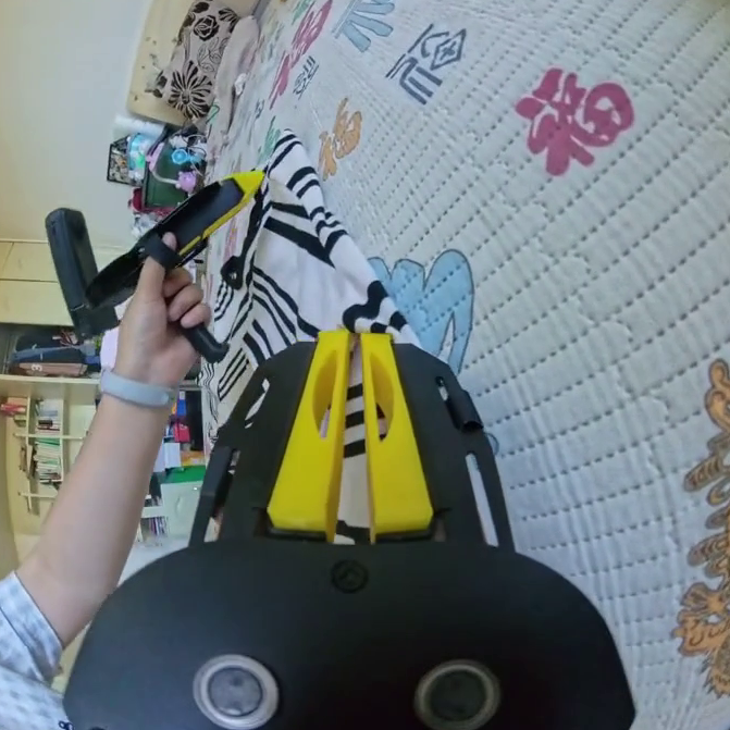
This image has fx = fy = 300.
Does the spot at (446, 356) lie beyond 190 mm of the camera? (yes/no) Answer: No
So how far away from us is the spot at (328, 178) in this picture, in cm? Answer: 19.7 cm or so.
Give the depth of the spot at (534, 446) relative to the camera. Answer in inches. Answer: It's roughly 3.7 in from the lens.
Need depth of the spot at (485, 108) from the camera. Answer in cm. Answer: Estimated at 9.4 cm.
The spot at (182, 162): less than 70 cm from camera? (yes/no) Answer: No
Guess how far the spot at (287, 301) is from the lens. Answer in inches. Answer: Approximately 9.5 in.
